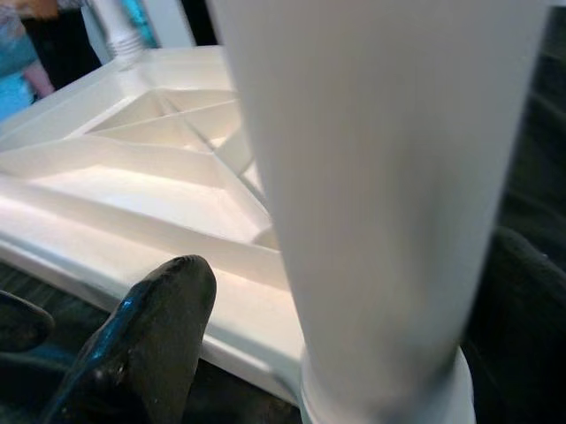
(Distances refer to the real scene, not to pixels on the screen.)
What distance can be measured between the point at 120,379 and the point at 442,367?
60 millimetres

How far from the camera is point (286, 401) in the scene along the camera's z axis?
129mm

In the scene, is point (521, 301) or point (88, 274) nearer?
point (521, 301)

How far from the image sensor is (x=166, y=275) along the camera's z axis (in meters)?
0.079

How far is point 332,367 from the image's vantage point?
0.070 metres

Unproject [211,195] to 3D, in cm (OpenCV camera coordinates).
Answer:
(-4.6, -0.8, 22.9)

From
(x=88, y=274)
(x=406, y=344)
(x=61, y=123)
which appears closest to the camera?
(x=406, y=344)

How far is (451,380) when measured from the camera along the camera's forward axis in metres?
0.076

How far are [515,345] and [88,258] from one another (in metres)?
0.189

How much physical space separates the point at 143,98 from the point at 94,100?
0.153ft

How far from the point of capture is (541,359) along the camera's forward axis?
61 millimetres

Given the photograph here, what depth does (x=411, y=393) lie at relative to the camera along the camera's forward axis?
0.233 feet

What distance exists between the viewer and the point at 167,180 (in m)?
0.248

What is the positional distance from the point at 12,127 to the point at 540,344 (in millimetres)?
355

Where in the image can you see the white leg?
[380, 203]

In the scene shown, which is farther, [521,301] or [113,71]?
[113,71]

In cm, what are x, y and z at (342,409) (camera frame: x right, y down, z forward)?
(1.3, 4.5, 8.0)

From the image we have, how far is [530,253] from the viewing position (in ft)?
0.228
